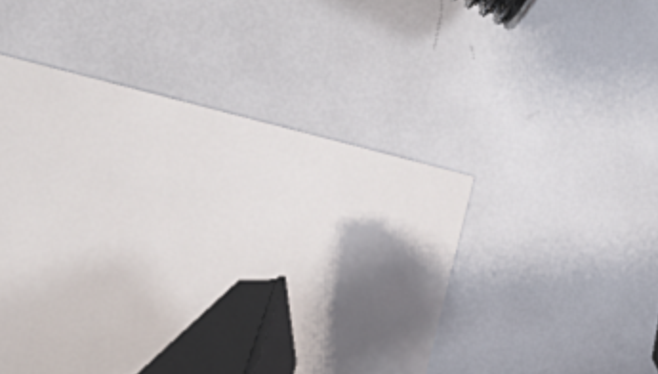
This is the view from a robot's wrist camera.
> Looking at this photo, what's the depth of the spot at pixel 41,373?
13.4 centimeters
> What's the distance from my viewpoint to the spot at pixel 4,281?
13.3 centimeters
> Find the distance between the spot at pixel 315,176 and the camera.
13.5 centimeters
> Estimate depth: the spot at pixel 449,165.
13.7 centimeters
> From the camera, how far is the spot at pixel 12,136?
13.2 centimeters
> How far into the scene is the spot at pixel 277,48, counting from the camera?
13.5 centimeters
